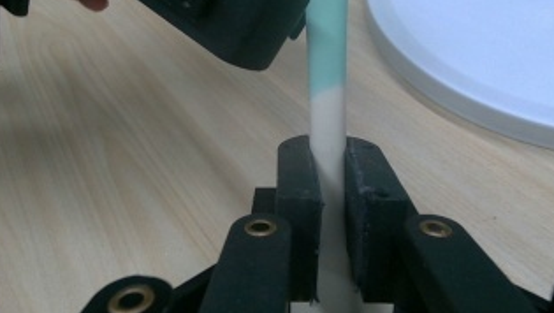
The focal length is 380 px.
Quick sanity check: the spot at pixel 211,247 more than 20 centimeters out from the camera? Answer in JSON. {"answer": false}
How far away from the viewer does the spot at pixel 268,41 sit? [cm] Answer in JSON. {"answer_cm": 9.0}
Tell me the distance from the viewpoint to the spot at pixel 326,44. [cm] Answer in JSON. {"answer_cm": 8.6}
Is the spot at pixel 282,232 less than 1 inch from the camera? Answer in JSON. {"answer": false}
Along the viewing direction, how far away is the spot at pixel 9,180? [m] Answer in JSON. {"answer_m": 0.188}
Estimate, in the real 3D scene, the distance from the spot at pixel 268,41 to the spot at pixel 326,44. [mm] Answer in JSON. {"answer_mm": 14}
